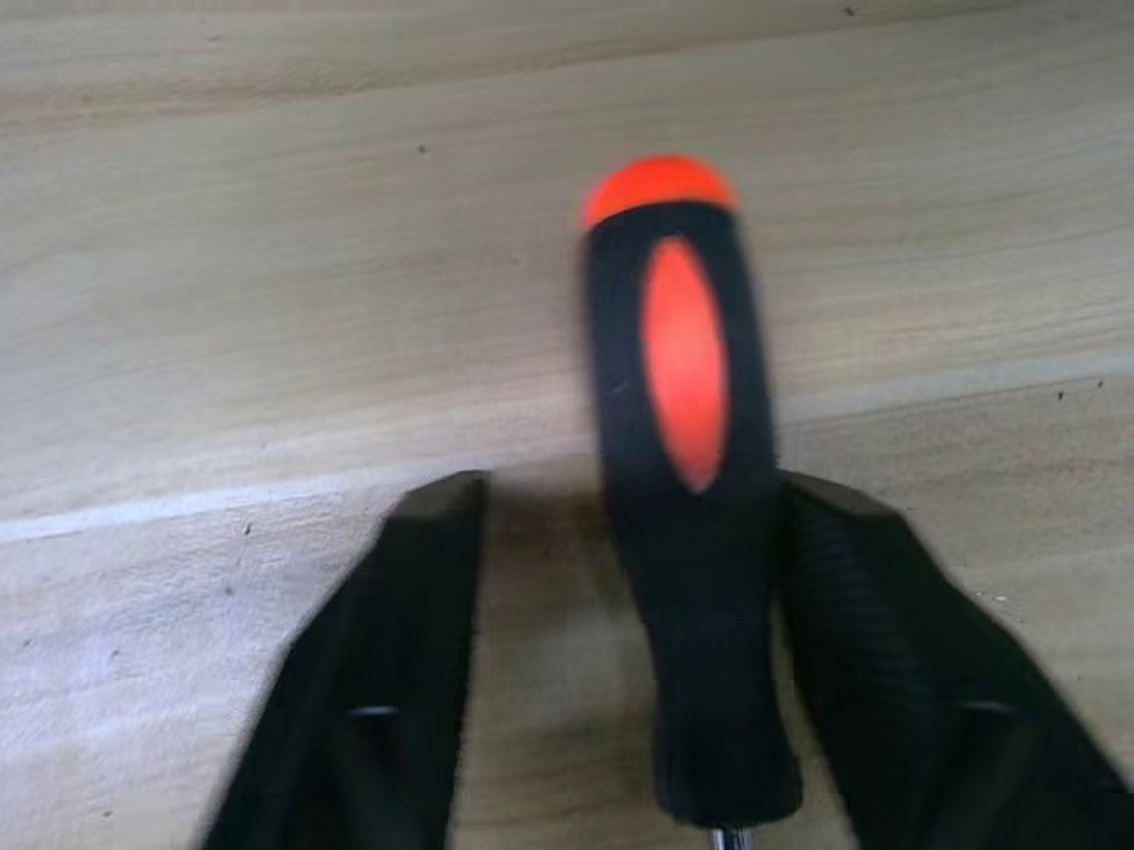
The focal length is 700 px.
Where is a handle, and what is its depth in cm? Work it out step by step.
Position in the image: (684, 532)
Edge pixels: (604, 503), (779, 484)
Apparent size = √((779 - 604)² + (503 - 484)²) = 176 px
Actual size ≈ 2.3 cm
Depth = focal length × actual size / apparent size = 700 × 2.3 / 176 = 9.1 cm
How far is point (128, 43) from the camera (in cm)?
12.6
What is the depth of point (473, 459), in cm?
10.7
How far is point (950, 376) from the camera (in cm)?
11.3
